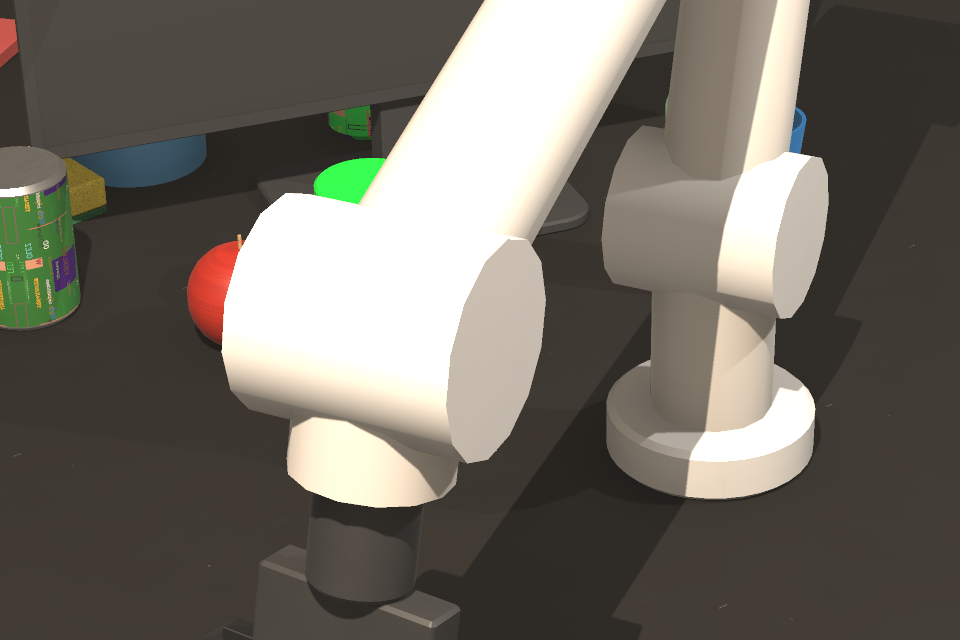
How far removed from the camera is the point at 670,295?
154.0 cm

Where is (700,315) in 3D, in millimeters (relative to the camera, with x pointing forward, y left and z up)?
(1534, -133, 3)

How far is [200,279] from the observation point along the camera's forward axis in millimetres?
1708

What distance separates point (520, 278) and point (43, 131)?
29.85 inches

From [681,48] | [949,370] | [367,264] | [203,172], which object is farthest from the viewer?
[203,172]

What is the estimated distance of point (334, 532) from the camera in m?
1.129

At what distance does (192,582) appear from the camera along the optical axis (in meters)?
1.504

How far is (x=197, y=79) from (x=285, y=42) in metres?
0.068

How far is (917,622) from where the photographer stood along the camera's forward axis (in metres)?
1.458

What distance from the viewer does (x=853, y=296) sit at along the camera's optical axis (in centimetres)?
178.9

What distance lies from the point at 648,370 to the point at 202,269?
12.24 inches

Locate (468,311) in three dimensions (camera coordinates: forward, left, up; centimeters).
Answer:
(106.0, 0.5, 0.4)

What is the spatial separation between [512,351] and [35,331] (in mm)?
728

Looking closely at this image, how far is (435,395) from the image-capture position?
3.475 feet

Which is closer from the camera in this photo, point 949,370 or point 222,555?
point 222,555

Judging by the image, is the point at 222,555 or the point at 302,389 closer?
the point at 302,389

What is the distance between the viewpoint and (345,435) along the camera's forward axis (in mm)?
1097

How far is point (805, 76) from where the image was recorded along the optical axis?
2113 millimetres

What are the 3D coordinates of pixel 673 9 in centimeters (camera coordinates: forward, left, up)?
(192.0, -14.6, 23.4)

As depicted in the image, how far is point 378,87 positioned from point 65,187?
0.829 ft

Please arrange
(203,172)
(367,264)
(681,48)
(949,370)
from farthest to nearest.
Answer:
(203,172) → (949,370) → (681,48) → (367,264)

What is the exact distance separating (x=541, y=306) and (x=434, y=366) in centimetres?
9.4

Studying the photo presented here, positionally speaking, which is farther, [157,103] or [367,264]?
[157,103]
